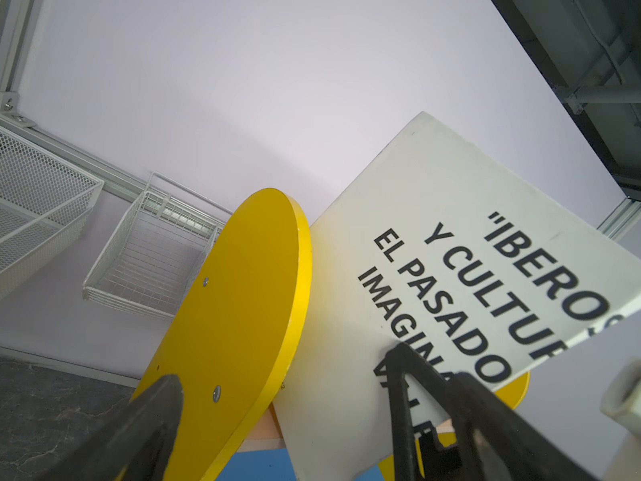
Question: How far is it, along the gripper's heading, from the fingertips to the white book?
Answer: Approx. 5.0 centimeters.

Question: how far left or right do the fingers have to go to be in line with the white book
Answer: Right: 7.4 centimeters.

